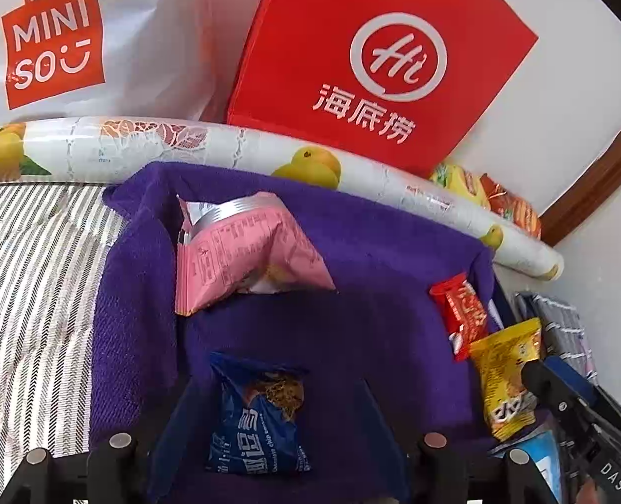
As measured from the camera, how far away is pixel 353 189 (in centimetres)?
24.7

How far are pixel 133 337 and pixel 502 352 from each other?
0.24 meters

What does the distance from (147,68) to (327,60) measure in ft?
0.44

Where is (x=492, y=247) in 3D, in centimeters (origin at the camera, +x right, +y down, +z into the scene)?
(22.7, -1.4, 33.5)

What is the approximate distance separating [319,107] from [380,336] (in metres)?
0.19

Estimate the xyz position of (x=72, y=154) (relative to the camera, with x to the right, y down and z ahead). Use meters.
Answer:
(-0.160, -0.076, 0.159)

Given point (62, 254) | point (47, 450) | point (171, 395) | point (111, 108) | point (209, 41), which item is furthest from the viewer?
point (209, 41)

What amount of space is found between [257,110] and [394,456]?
0.26 m

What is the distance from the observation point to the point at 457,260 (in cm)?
29.8

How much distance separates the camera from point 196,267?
0.15 metres

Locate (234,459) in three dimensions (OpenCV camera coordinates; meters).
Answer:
(-0.032, 0.090, 0.109)

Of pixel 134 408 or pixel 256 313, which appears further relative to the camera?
pixel 256 313

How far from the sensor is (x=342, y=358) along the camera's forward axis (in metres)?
0.18

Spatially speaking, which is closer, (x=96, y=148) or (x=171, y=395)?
(x=171, y=395)

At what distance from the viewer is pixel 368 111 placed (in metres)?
0.25

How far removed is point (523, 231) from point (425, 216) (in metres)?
0.22

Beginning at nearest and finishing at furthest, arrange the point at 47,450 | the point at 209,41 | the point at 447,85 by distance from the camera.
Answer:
the point at 47,450, the point at 209,41, the point at 447,85

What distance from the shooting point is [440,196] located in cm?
28.4

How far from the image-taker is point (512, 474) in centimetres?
5.1

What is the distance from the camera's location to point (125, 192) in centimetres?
18.4

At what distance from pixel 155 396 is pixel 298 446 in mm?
72

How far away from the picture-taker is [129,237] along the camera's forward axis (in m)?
0.13

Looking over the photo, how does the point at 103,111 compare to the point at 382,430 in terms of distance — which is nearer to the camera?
the point at 382,430
